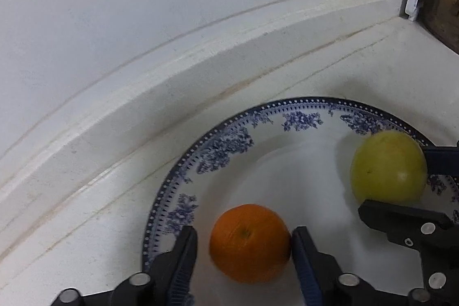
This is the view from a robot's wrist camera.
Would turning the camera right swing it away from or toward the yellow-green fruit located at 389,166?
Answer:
toward
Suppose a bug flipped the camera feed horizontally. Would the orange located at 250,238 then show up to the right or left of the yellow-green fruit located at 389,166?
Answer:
right
